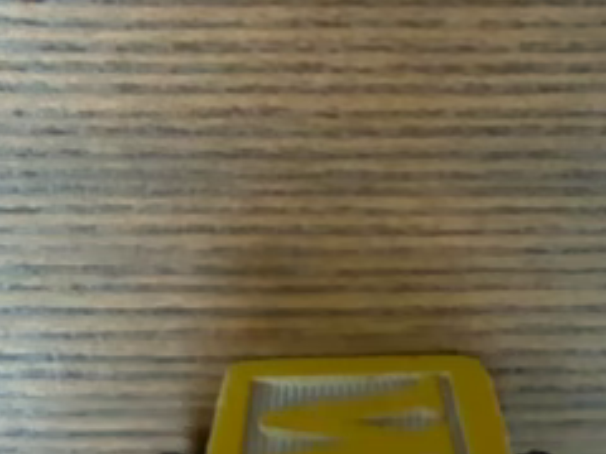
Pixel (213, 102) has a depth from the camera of 8 centimetres.
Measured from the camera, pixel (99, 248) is 9 centimetres away.
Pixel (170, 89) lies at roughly 8 centimetres from the camera.
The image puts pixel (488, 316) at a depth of 9 centimetres.
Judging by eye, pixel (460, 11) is 8 centimetres from the camera.
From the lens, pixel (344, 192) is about 9 centimetres away.
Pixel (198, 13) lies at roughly 8 centimetres from the camera.
